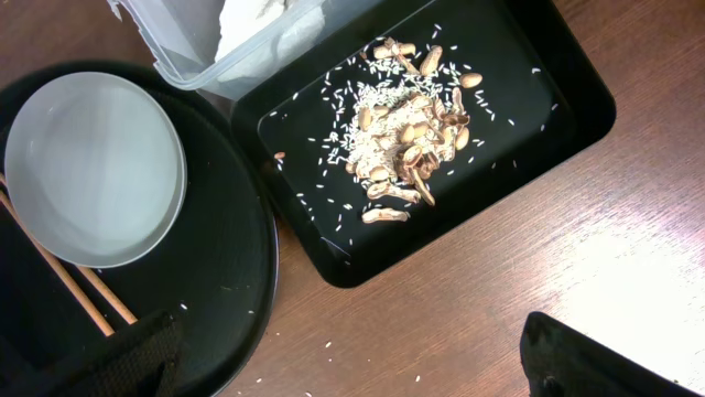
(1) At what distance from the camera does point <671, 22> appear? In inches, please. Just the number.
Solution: 11.6
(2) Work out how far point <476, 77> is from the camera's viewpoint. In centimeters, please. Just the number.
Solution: 31.5
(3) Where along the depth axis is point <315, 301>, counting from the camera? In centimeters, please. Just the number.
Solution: 34.2
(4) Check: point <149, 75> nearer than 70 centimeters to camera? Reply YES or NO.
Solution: YES
